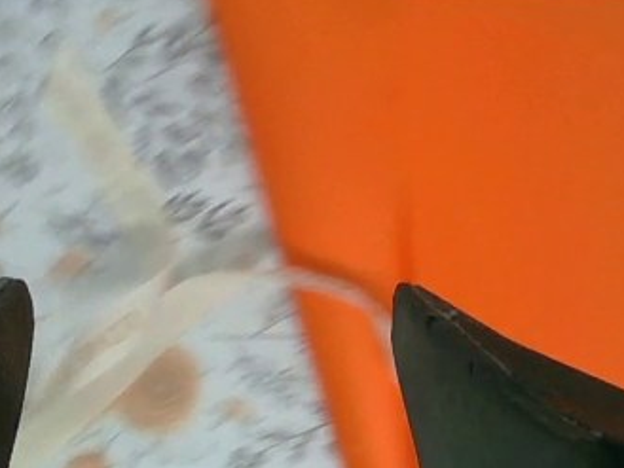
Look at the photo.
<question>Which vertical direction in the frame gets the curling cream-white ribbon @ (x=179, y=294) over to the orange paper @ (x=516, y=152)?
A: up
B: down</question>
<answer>A: up</answer>
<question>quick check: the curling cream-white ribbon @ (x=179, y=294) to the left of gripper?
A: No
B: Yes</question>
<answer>B: Yes</answer>
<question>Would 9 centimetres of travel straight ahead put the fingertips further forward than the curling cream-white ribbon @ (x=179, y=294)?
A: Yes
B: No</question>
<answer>B: No</answer>
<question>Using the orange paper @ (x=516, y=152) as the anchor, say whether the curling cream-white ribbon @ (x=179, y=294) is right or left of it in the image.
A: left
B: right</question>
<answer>A: left</answer>
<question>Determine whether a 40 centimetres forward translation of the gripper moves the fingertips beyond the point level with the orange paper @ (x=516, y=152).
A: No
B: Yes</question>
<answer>B: Yes</answer>
